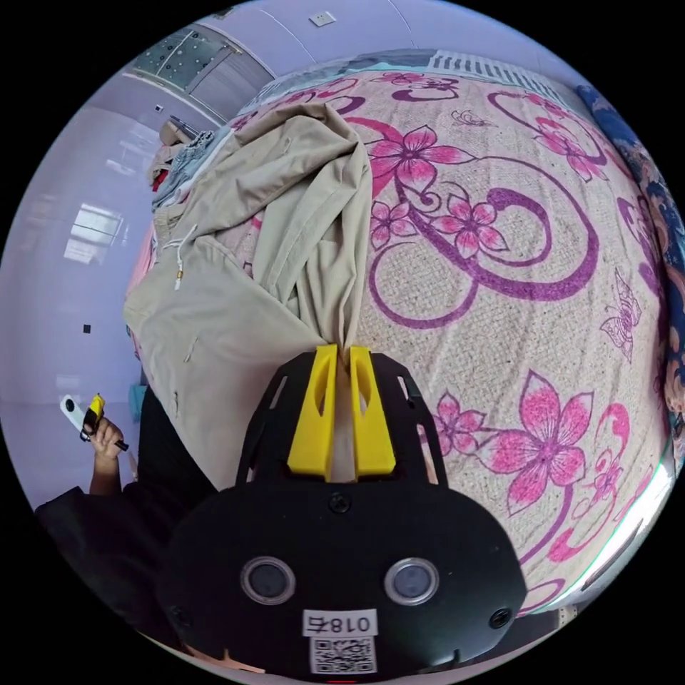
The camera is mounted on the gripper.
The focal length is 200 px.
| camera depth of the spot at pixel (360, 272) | 17.4 centimetres. |
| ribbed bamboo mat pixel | Not in frame. |
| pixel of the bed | (499, 300) |
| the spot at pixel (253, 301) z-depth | 22.2 centimetres. |
